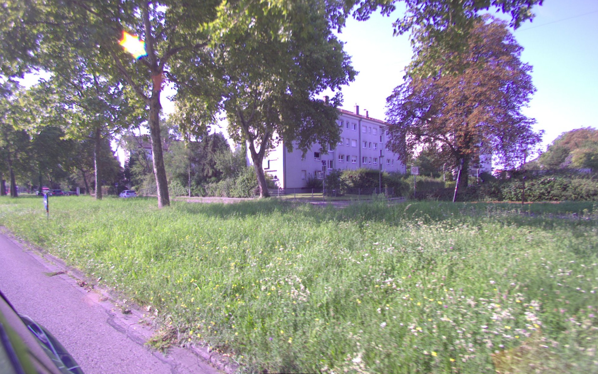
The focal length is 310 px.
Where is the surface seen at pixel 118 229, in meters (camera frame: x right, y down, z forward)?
(-4.01, 0.97, 7.10)

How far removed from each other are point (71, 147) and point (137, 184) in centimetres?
2196

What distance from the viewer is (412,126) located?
24.7m

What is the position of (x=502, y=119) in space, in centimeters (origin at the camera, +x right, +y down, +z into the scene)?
(1447, -450, 2157)

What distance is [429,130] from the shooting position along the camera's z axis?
22.8m

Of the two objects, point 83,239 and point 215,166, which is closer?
point 83,239

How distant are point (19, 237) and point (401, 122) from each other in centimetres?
2336

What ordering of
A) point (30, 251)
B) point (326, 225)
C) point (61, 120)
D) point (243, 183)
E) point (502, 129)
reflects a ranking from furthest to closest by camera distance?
point (243, 183)
point (502, 129)
point (61, 120)
point (30, 251)
point (326, 225)

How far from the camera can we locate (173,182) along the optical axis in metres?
52.8

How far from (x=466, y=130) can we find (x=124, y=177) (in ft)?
257

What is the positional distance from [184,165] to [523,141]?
40465mm

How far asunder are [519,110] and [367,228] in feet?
75.4

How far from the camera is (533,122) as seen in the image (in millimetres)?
23798

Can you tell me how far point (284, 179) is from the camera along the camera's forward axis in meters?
41.9

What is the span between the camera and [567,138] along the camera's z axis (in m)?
71.6

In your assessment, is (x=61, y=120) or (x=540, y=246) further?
(x=61, y=120)

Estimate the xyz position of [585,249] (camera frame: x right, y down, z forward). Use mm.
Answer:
(3535, 751, 3774)

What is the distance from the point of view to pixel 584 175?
793 inches

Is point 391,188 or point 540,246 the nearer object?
point 540,246

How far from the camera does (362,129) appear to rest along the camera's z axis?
5646 centimetres

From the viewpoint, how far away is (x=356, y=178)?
39.2 metres

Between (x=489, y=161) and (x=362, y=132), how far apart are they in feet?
105

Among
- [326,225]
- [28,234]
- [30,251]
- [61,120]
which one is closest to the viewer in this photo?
[326,225]
